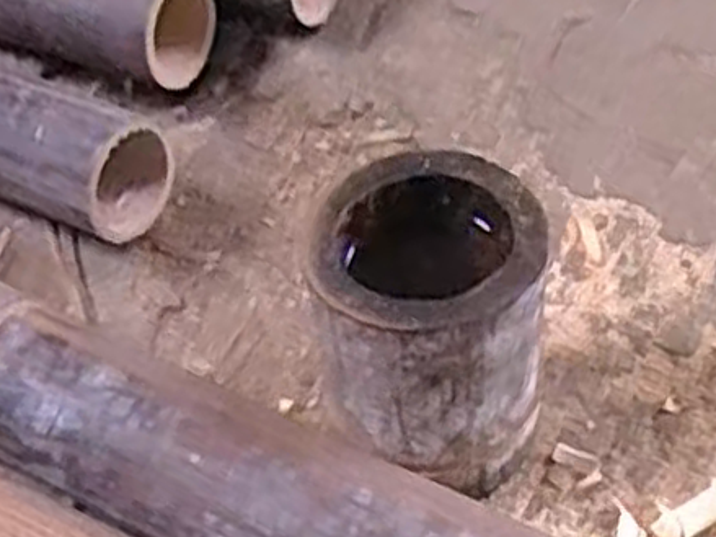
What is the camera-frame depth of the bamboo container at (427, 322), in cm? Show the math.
Edge pixels: (451, 149), (451, 489)
True span across the line of sight ≈ 15.3 cm
Apparent span = 489 - 149 = 340 px
Focal length ≈ 1100 px
Depth = focal length · true span / apparent span = 1100 · 15.3 / 340 = 49.5 cm
